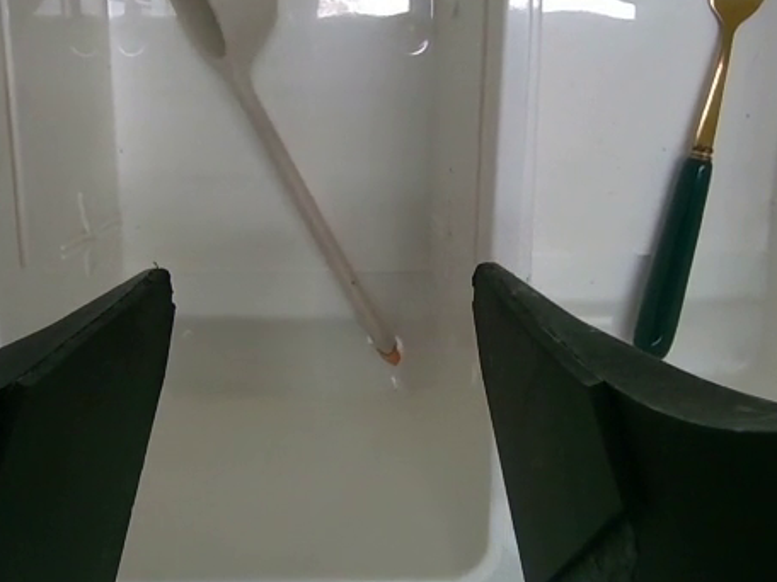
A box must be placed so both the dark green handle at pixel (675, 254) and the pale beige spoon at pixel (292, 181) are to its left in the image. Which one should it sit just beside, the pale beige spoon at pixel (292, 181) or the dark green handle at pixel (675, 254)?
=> The dark green handle.
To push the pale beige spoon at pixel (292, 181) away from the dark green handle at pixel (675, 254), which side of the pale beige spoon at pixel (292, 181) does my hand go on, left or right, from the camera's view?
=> Right.
